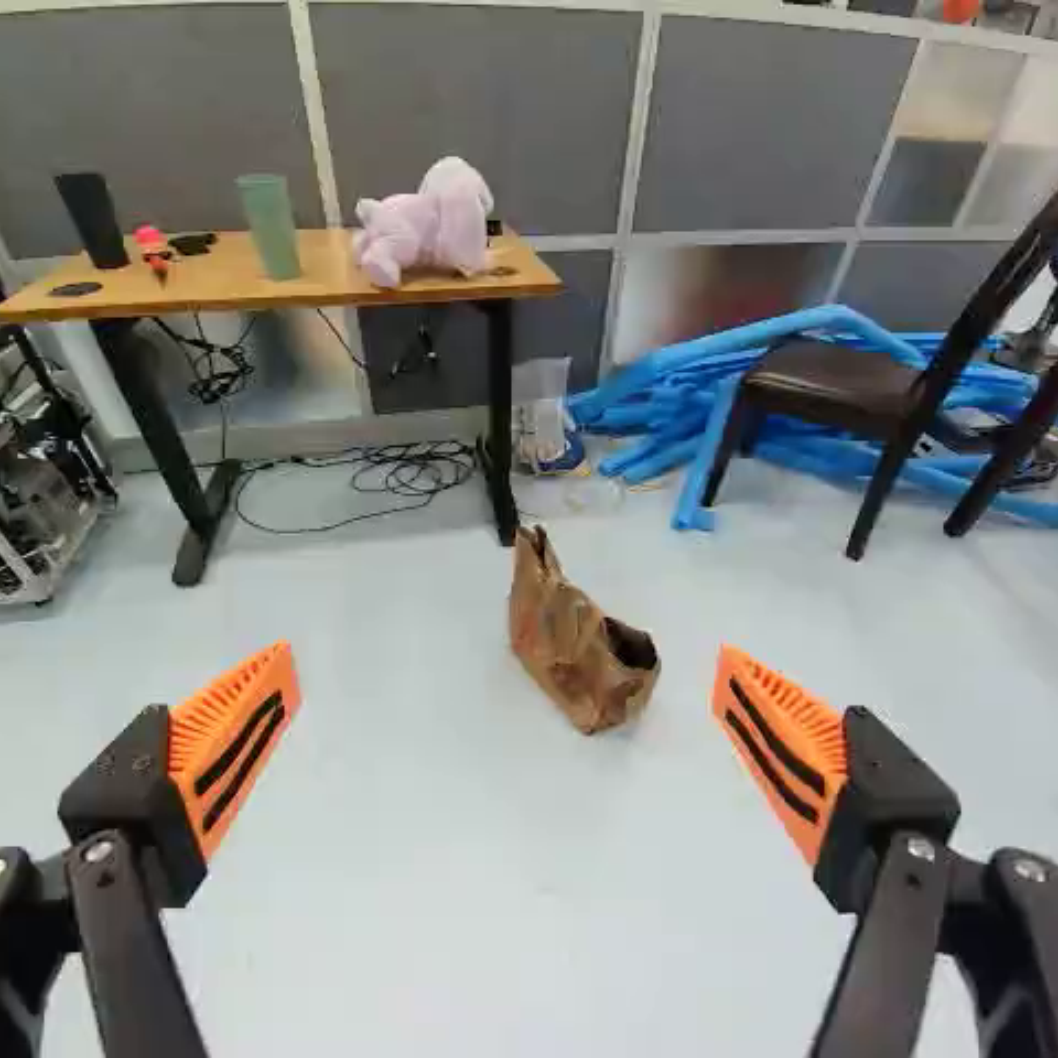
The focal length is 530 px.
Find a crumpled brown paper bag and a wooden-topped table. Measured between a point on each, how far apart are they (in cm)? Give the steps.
Crumpled brown paper bag: pixel (576, 642), depth ≈ 102.0 cm
Wooden-topped table: pixel (223, 283), depth ≈ 104.2 cm
Offset across the image ≈ 99.2 cm
Depth offset = 104.2 - 102.0 = 2.2 cm
Total distance = √(offset across the image² + depth offset²) = √(99.2² + 2.2²) = 99.2 cm
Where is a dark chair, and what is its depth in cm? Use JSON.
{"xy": [860, 389], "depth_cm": 134.8}
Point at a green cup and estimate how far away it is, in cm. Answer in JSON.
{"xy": [270, 228], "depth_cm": 99.8}
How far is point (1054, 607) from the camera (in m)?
1.386
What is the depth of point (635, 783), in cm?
101.9
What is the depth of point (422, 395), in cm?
188.5
